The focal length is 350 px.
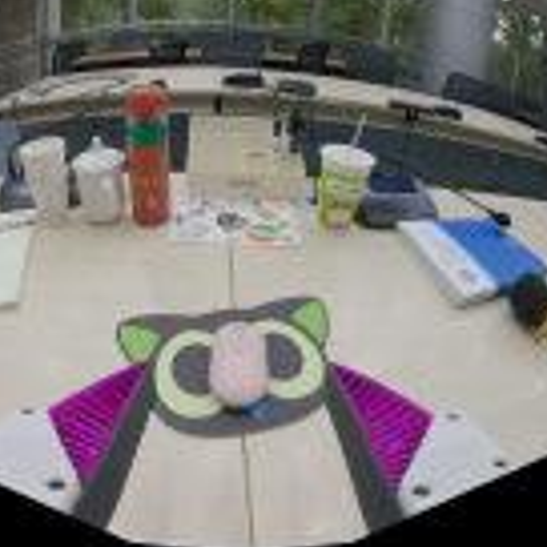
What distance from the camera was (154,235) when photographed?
0.530 m

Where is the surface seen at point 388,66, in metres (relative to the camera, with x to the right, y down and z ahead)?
(1.112, -1.867, 2.722)

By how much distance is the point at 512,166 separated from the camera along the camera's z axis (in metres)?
2.457

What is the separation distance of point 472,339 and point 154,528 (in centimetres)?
44.1

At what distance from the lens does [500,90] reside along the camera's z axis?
129.67 inches

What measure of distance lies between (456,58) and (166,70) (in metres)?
3.133

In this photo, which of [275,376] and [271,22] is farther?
[271,22]

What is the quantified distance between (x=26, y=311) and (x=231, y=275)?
0.286 m

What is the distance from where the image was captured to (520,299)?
437 millimetres

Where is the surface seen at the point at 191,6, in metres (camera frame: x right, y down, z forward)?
(-1.057, -3.626, 3.681)

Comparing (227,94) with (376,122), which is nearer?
(227,94)

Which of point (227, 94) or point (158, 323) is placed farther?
point (227, 94)

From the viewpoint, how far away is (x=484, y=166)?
2.515m

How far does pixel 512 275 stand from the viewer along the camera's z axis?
508mm

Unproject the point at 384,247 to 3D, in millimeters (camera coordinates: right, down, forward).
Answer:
(190, -41, 582)

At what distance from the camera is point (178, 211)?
590 mm

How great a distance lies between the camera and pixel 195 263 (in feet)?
1.608

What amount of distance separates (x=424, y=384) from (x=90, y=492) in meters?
0.382

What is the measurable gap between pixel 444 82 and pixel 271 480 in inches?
163.99

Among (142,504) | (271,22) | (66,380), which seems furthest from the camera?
(271,22)

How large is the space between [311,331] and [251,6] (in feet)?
16.831

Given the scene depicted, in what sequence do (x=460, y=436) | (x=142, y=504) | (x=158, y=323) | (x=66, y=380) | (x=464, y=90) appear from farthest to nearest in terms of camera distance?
1. (x=464, y=90)
2. (x=158, y=323)
3. (x=66, y=380)
4. (x=142, y=504)
5. (x=460, y=436)

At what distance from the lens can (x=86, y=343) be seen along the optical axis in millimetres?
354
